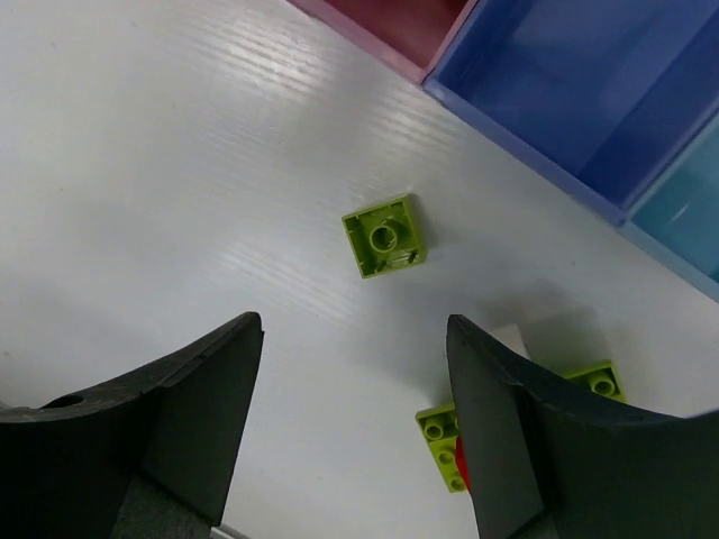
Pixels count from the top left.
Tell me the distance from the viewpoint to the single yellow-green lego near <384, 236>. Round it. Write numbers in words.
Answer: Twenty-one centimetres.
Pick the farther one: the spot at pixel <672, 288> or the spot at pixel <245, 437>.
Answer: The spot at pixel <245, 437>.
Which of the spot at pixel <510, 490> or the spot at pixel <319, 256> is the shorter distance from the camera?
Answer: The spot at pixel <510, 490>.
